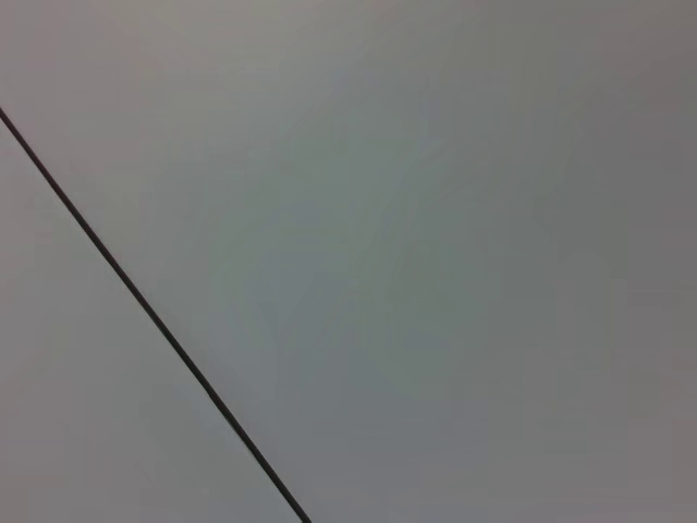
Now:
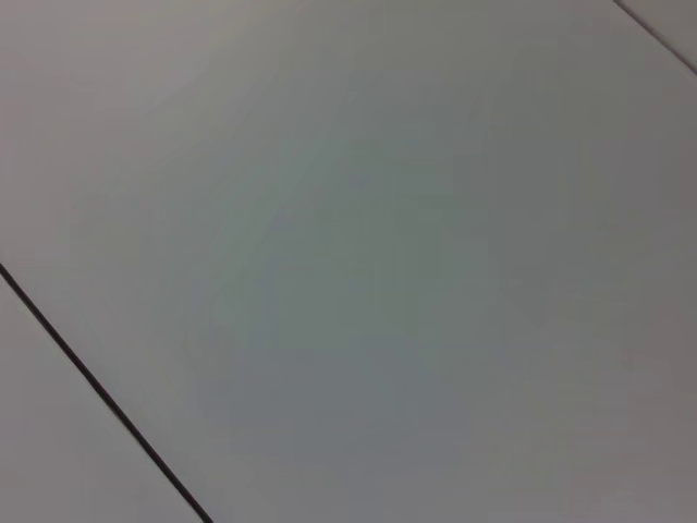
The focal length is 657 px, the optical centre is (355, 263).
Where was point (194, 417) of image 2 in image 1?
[308, 433]
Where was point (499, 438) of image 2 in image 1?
[629, 473]
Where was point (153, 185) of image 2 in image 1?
[269, 197]
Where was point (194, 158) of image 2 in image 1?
[309, 170]
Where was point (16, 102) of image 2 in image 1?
[140, 115]
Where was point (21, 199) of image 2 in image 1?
[144, 210]
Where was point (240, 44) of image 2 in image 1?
[355, 55]
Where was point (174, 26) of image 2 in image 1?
[291, 39]
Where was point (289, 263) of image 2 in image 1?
[403, 278]
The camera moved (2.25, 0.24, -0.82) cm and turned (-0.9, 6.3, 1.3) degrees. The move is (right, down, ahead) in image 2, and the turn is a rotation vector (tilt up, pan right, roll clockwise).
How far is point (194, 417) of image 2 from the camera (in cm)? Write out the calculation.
Match in image 1: (308, 433)
Lens distortion: small
Corrected for the turn = (308, 433) rotated by (0.9, -6.3, -1.3) degrees = (239, 426)
Disparity in x = 239 - 194 = 45 px
Pixels from centre = 239 - 355 = -116 px
Depth = (focal length × move right - pixels from centre × move ahead) / disparity = (657 × 2.25 - (-116) × (-0.82)) / 45 = (1478.25 - 95.12) / 45 = 1383.13 / 45 = 30.7 cm
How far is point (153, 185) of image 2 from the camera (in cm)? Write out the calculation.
Match in image 1: (269, 197)
Lens distortion: small
Corrected for the turn = (269, 197) rotated by (0.9, -6.3, -1.3) degrees = (192, 188)
Disparity in x = 192 - 153 = 39 px
Pixels from centre = 192 - 355 = -163 px
Depth = (focal length × move right - pixels from centre × move ahead) / disparity = (657 × 2.25 - (-163) × (-0.82)) / 39 = (1478.25 - 133.66) / 39 = 1344.59 / 39 = 34.5 cm
